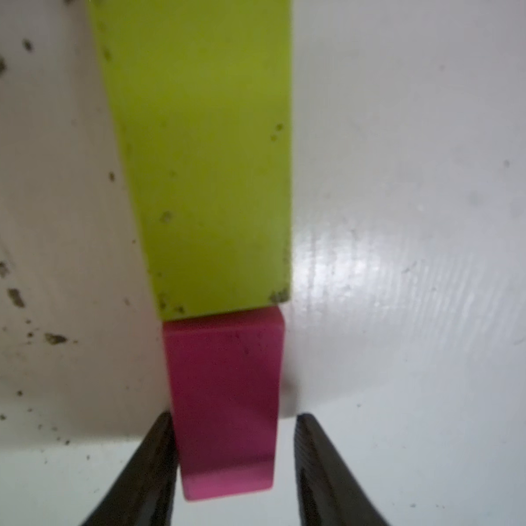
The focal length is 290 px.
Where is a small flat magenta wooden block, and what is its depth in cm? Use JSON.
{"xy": [224, 387], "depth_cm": 7.2}
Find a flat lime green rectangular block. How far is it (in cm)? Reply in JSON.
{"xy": [201, 159], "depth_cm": 5.0}
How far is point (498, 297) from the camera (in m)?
0.089
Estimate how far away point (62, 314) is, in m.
0.074
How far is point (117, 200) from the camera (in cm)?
6.5
